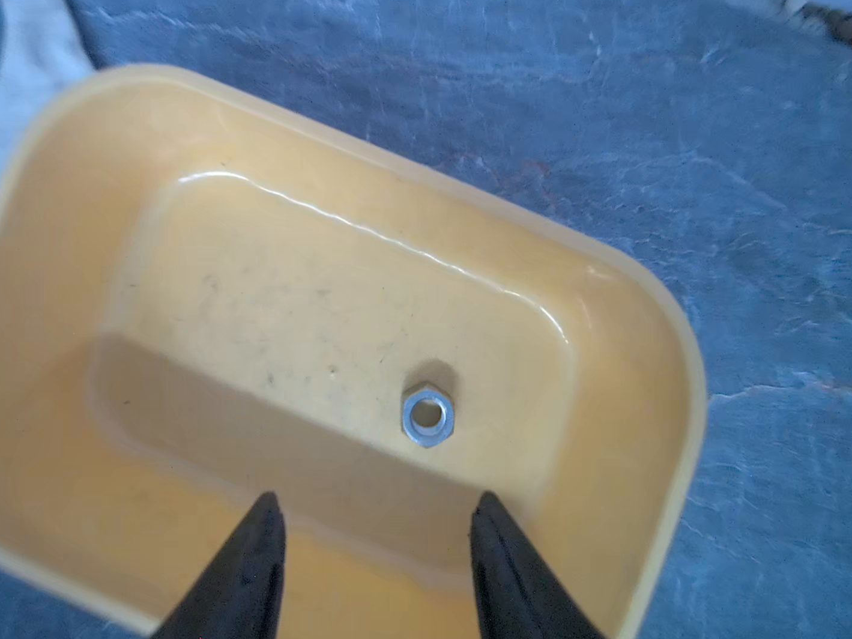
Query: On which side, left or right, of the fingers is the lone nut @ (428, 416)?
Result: right
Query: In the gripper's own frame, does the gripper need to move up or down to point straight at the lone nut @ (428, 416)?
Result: down
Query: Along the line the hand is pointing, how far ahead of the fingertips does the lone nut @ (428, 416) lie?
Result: about 0.080 m
